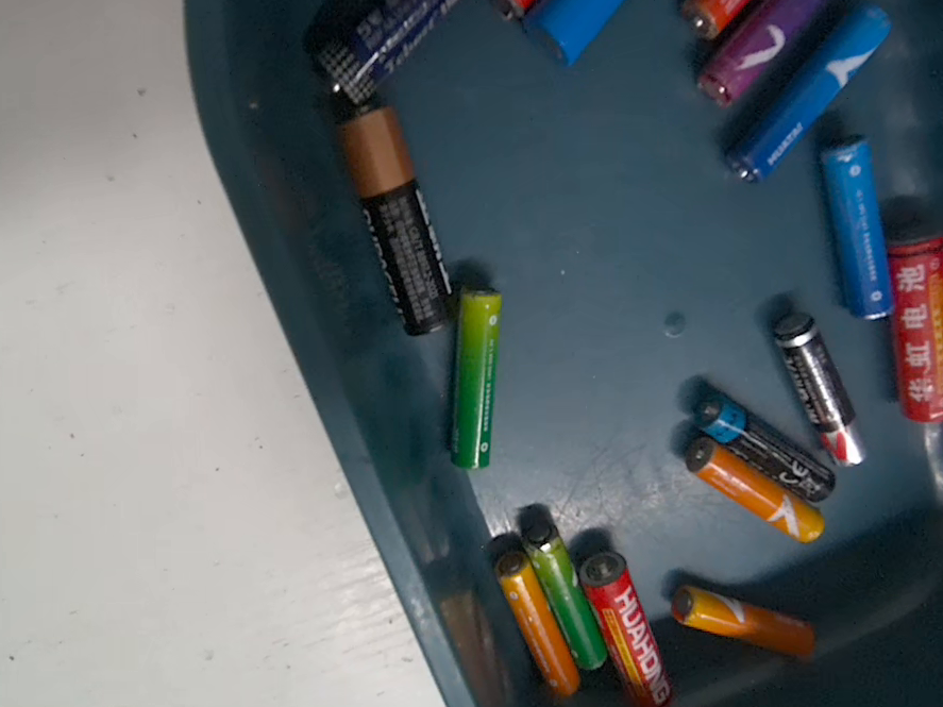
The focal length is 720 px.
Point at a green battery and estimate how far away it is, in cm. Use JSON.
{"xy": [476, 303], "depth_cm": 17.1}
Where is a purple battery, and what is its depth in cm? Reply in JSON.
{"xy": [780, 15], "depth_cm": 15.8}
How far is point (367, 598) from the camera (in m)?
0.203
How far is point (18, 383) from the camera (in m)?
0.174
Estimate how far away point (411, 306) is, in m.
0.166
